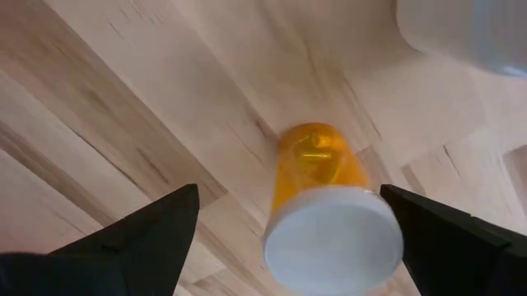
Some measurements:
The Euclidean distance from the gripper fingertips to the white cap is three centimetres.
